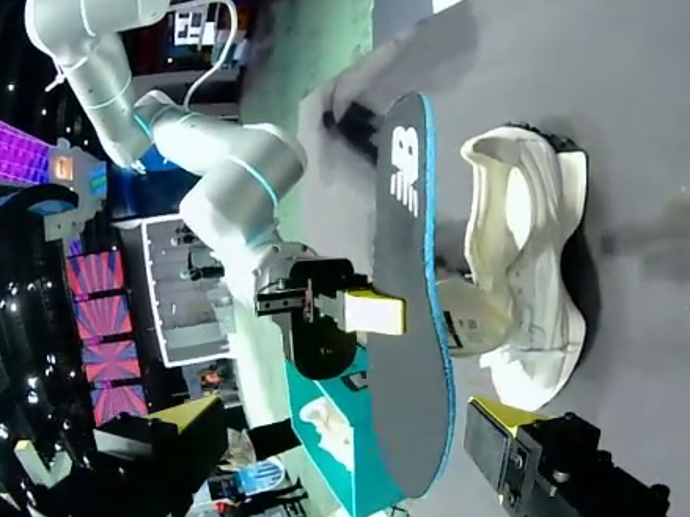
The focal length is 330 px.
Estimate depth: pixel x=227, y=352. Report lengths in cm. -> Looks like 688.1 centimetres.
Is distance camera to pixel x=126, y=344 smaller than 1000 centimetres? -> Yes.
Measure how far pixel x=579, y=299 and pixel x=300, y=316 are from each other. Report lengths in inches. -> Approximately 10.8 inches.
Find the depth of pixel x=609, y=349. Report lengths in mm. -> That's 240 millimetres.
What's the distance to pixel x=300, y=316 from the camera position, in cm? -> Roughly 28.6 centimetres.
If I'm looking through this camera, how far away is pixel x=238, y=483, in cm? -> Somewhere near 487.4 centimetres.
